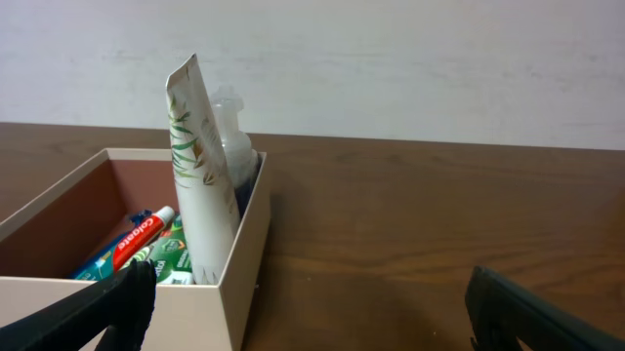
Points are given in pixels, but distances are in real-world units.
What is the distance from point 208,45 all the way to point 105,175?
11.89 inches

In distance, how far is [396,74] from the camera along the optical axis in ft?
1.81

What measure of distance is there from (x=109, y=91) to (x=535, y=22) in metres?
0.76

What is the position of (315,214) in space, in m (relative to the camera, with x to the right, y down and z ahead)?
(0.008, 0.051, 0.408)

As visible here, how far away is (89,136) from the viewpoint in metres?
0.61

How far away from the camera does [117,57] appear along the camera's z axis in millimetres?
578

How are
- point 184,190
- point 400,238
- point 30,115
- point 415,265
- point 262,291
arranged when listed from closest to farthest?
point 184,190 < point 262,291 < point 415,265 < point 400,238 < point 30,115

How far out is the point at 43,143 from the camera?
1.908 feet

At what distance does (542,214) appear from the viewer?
0.41 meters

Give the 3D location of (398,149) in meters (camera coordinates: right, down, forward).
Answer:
(0.162, -0.044, 0.576)

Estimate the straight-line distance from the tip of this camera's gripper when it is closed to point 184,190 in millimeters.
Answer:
141

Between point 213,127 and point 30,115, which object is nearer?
point 213,127

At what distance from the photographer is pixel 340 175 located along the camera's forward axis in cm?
49.7

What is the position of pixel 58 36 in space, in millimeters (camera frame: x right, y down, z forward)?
(-456, -249, 569)

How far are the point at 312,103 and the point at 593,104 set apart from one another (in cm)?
48.9

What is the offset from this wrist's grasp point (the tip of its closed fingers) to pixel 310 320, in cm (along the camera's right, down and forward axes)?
(0.1, 9.3, 18.2)

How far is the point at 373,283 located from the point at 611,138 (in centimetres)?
57.8

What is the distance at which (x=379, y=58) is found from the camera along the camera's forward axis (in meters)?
0.54

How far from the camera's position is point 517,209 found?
418 millimetres

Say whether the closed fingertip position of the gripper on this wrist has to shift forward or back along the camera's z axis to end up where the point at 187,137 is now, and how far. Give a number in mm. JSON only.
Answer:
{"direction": "forward", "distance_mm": 89}

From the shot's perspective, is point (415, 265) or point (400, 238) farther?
point (400, 238)

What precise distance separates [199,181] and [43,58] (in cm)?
62.3

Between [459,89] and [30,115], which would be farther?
[30,115]

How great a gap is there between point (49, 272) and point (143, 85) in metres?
0.41

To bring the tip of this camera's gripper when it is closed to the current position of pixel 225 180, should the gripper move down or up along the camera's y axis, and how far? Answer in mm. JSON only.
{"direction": "up", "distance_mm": 30}

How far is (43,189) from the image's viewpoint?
17.78 inches

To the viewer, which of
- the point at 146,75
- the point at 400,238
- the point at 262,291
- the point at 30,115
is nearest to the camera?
the point at 262,291
